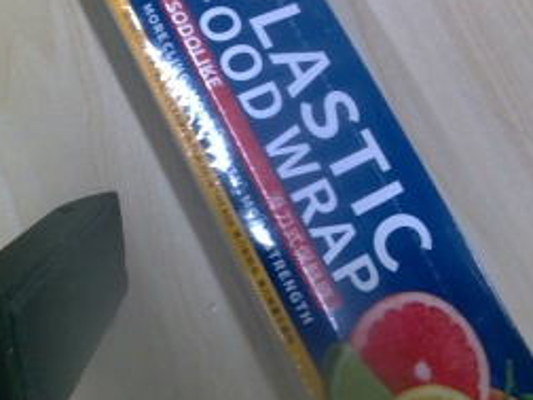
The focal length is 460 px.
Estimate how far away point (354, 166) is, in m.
0.11
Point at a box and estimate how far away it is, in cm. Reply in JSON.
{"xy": [402, 341], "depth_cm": 10.0}
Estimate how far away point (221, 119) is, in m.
0.11
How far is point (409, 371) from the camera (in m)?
0.10
